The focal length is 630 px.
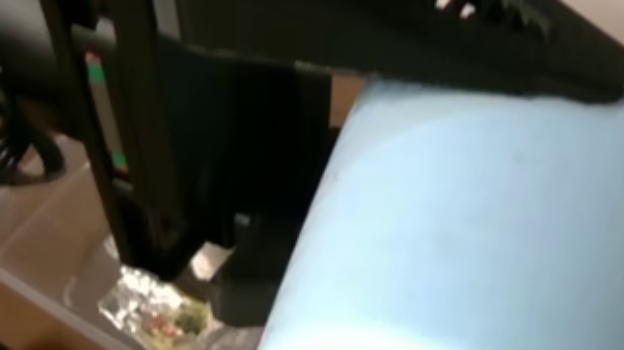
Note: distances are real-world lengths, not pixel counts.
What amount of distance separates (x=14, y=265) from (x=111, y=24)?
512 mm

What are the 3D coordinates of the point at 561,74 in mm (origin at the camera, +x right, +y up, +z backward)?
(42, 17, -101)

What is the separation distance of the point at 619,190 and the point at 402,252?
0.120ft

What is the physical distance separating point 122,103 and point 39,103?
0.114 feet

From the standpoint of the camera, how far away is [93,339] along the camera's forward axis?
54.3 centimetres

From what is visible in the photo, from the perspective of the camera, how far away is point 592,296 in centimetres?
8.3

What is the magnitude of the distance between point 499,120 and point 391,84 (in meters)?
0.02

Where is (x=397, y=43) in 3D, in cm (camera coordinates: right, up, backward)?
(1.4, 2.1, -10.2)

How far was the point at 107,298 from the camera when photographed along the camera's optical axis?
0.54 meters

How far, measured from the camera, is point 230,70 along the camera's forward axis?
13.3 centimetres

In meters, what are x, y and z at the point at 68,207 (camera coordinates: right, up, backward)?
(-0.211, -0.029, -0.594)

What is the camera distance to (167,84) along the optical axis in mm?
118

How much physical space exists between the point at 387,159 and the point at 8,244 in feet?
1.75

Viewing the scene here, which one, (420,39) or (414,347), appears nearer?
(414,347)

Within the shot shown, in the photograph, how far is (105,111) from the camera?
131mm

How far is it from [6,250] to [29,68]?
465 millimetres

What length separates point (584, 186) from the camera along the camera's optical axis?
0.09 meters

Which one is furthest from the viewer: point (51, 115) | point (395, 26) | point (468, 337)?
point (51, 115)

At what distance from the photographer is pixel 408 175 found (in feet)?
0.32

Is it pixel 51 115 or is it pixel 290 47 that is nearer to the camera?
pixel 290 47

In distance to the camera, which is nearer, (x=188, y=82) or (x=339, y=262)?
(x=339, y=262)

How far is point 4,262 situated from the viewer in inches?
22.11

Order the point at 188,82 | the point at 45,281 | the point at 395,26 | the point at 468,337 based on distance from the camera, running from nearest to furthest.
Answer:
the point at 468,337 → the point at 395,26 → the point at 188,82 → the point at 45,281
